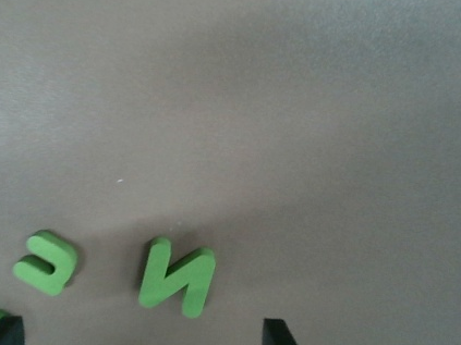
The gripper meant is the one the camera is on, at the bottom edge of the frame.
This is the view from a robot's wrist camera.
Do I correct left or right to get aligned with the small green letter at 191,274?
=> right
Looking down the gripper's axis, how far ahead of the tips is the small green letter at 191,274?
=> around 0.028 metres
